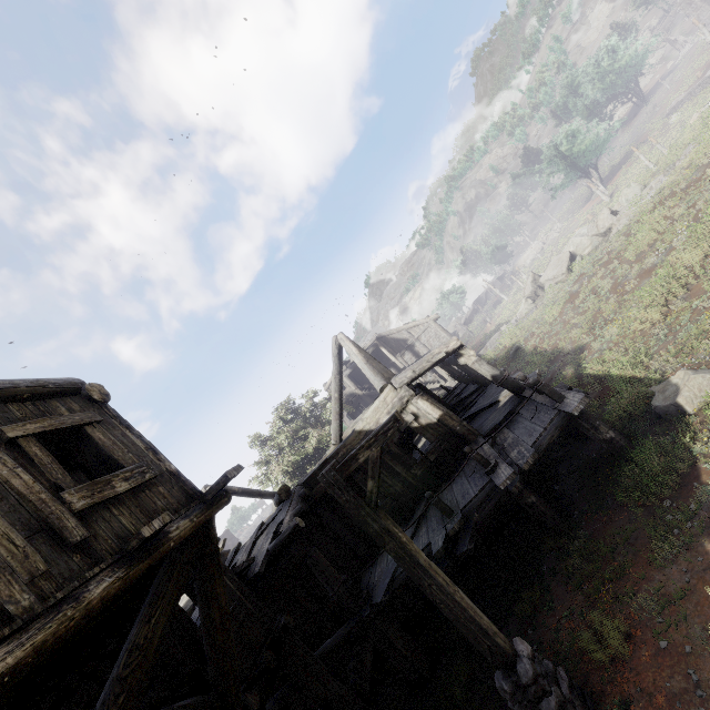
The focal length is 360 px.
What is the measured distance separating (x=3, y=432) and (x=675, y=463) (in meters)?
10.1

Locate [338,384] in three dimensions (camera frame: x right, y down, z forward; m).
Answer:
(-0.66, 1.21, 14.64)

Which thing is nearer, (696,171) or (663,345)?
(663,345)

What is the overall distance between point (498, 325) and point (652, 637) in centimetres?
4219

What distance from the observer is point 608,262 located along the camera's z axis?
17.0m

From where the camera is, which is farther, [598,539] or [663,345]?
[663,345]

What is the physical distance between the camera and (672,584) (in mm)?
5098

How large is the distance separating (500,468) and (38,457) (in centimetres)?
829

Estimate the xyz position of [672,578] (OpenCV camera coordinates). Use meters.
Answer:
(4.62, 3.25, 5.16)

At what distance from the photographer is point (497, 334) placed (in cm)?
3353

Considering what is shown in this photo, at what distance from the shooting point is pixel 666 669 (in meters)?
4.43

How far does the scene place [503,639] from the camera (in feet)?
16.1

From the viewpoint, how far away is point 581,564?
6.82m

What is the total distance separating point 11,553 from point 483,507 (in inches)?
317

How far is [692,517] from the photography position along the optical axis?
219 inches

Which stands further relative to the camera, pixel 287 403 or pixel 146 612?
pixel 287 403

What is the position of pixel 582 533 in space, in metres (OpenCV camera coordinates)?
(4.68, 3.65, 7.28)

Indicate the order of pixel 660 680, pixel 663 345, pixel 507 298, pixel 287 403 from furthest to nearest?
pixel 507 298, pixel 287 403, pixel 663 345, pixel 660 680

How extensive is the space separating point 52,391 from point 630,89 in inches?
3610

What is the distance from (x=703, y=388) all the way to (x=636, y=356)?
4107 millimetres

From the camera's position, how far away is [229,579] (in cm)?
791

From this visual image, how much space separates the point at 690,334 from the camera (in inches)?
359

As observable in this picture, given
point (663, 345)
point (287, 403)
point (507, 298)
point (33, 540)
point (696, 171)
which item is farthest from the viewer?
point (507, 298)
